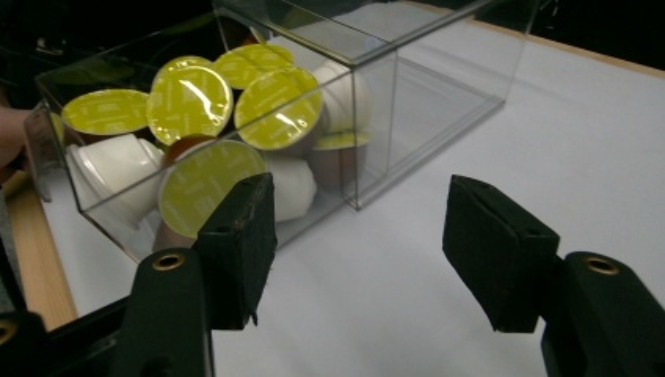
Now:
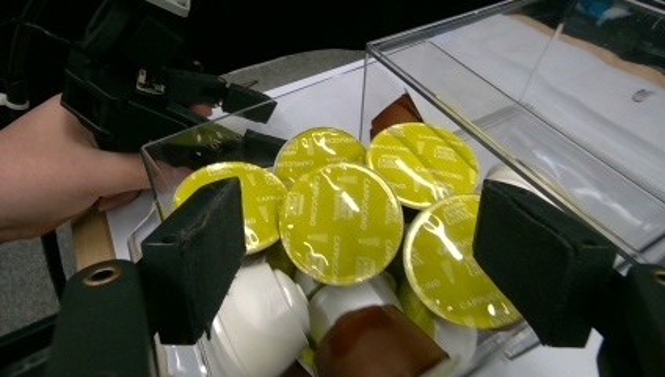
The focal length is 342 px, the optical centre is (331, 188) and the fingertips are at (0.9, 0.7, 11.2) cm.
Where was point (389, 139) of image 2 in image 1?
[231, 55]
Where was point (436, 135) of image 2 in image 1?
[267, 48]
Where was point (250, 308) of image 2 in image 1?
[114, 152]
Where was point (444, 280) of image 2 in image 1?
[260, 125]
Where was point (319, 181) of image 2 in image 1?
[171, 81]
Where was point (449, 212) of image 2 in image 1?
[261, 83]
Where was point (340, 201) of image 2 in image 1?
[186, 90]
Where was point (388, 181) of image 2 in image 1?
[224, 76]
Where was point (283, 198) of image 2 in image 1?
[148, 99]
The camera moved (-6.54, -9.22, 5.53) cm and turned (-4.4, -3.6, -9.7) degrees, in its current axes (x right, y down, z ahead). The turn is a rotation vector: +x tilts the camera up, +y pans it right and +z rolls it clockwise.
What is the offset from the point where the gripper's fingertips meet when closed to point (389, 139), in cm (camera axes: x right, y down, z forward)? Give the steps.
Same point in image 1: (231, 55)
Lens distortion: small
With the camera's turn undone = (231, 55) rotated by (4.4, 3.6, 9.7) degrees = (277, 12)
Parallax in y = 12 - 139 = -127 px
Pixels from centre = 12 - 188 = -176 px
Depth = (focal length * move down - pixels from centre * move ahead) / parallax = (342 * (-9.22) - (-176) * 5.53) / (-127) = (-3153.24 - (-973.28)) / (-127) = -2179.96 / (-127) = 17.2 cm
Right of the camera = (x - centre x) * depth / focal length = (389 - 331) * 17.2 / 342 = 2.9 cm
Down from the camera = (y - centre y) * depth / focal length = (139 - 188) * 17.2 / 342 = -2.5 cm
From the fingertips = (right, down, depth) - fingertips = (2.9, -2.5, 17.2) - (0.9, 0.7, 11.2) = (2.0, -3.2, 6.0) cm
Is that point where the fingertips would close? no
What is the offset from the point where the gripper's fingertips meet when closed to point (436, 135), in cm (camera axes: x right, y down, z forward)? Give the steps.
Same point in image 1: (267, 48)
Lens distortion: small
With the camera's turn undone = (267, 48) rotated by (4.4, 3.6, 9.7) degrees = (314, 10)
Parallax in y = 10 - 135 = -125 px
Pixels from centre = 10 - 188 = -178 px
Depth = (focal length * move down - pixels from centre * move ahead) / parallax = (342 * (-9.22) - (-178) * 5.53) / (-125) = (-3153.24 - (-984.34)) / (-125) = -2168.9 / (-125) = 17.4 cm
Right of the camera = (x - centre x) * depth / focal length = (436 - 331) * 17.4 / 342 = 5.3 cm
Down from the camera = (y - centre y) * depth / focal length = (135 - 188) * 17.4 / 342 = -2.7 cm
From the fingertips = (right, down, depth) - fingertips = (5.3, -2.7, 17.4) - (0.9, 0.7, 11.2) = (4.4, -3.4, 6.2) cm
Is that point where the fingertips would close? no
